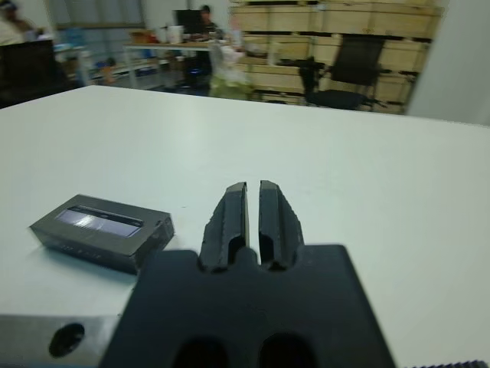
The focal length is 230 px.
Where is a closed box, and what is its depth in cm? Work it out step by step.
Pixel: (103, 232)
Opposite edges: (38, 220), (165, 246)
Size in pixels = √((165 - 38)² + (246 - 220)²) = 130 px
True size ≈ 11.6 cm
Distance = focal length · true size / size in pixels = 230 · 11.6 / 130 = 20.5 cm
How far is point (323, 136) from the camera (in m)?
0.45
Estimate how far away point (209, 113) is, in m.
0.57
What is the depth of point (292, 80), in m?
2.24
